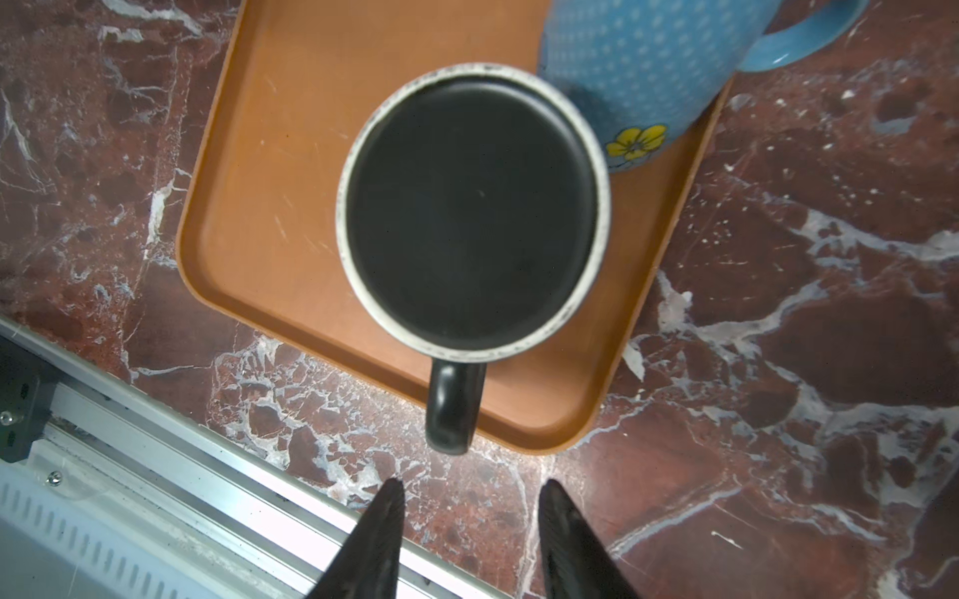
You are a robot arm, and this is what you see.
gripper-frame offset to the black mug near [472, 207] ... 0.3 centimetres right, 6.6 centimetres up, 3.8 centimetres forward.
TCP correction for the tray near [248, 207] ... 13.6 centimetres left, 4.1 centimetres up.
the tray near [248, 207] approach-axis distance ahead of gripper ... 15.7 centimetres.
